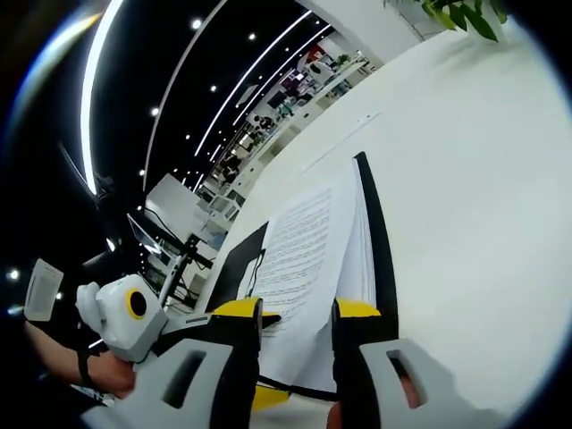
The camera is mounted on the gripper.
Tell me the distance from the camera to the point at (293, 315).

Maybe 6.7 inches.

Tell me the distance from the camera to the point at (239, 183).

Maybe 113.8 inches.

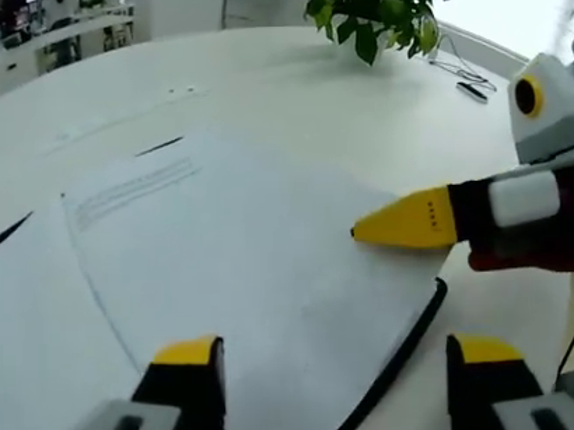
Tell me the distance from the camera to the point at (245, 207).

Maybe 9.6 inches.

Tell me the distance from the camera to the point at (408, 374).

Maybe 6.1 inches.

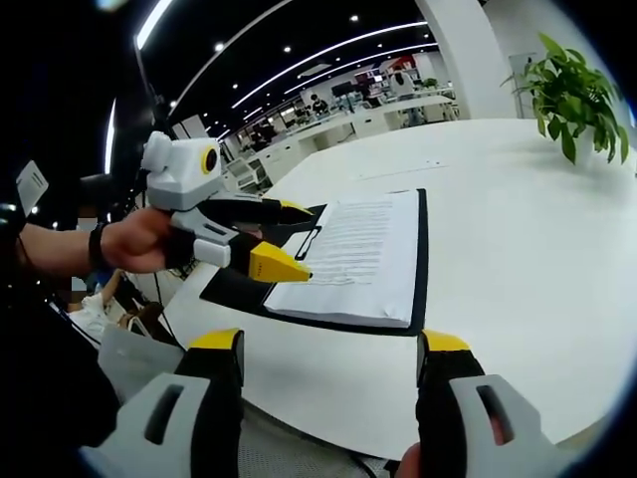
Tell me the distance from the camera to the point at (370, 270).

Maybe 11.1 inches.

Tell me the distance from the camera to the point at (291, 306).

Maybe 11.3 inches.

